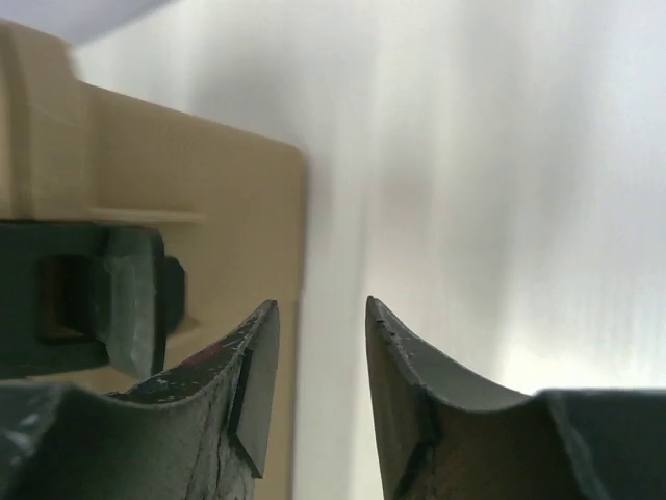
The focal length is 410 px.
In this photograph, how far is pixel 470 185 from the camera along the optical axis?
0.21 meters

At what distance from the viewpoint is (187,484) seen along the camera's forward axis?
0.06 m

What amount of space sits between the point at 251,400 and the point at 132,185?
122mm

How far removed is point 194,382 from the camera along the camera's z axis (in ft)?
0.25

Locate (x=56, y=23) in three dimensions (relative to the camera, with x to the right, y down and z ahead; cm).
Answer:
(-33.4, -27.8, 48.8)

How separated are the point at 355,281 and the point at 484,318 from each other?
0.273 feet

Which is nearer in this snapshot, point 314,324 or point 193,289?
point 193,289

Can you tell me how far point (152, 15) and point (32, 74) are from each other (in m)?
0.33

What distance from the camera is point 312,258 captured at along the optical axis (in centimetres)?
28.3

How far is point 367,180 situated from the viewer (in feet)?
0.83

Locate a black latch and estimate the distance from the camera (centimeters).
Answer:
(105, 302), 13.6 centimeters

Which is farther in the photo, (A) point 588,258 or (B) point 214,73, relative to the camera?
(B) point 214,73

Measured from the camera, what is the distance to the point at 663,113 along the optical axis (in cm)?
16.3

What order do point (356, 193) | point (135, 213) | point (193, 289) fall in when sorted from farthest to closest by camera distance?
point (356, 193), point (193, 289), point (135, 213)

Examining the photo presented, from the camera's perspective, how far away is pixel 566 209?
0.18 m

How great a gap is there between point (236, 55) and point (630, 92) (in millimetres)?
269

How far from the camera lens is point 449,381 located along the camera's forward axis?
7.8 centimetres

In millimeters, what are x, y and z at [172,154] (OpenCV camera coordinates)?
(-75, -46, 189)
